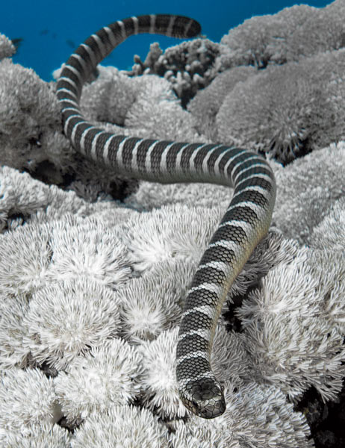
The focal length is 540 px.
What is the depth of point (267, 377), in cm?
53.4
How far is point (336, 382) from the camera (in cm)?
54.1
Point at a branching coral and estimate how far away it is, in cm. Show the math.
Position in the image: (181, 66)
Opposite edges: (132, 69), (213, 64)
Size in pixels = sqrt((213 - 132)^2 + (69 - 64)^2) = 81 px
Real size ≈ 19.6 cm
Depth = focal length * real size / size in pixels = 540 * 19.6 / 81 = 130.7 cm
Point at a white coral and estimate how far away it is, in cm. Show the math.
Position in the image: (69, 320)
Opposite edges: (23, 346), (115, 295)
Size in pixels = sqrt((115 - 23)^2 + (346 - 295)^2) = 105 px
Real size ≈ 10.1 cm
Depth = focal length * real size / size in pixels = 540 * 10.1 / 105 = 51.9 cm
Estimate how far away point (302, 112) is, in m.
0.940
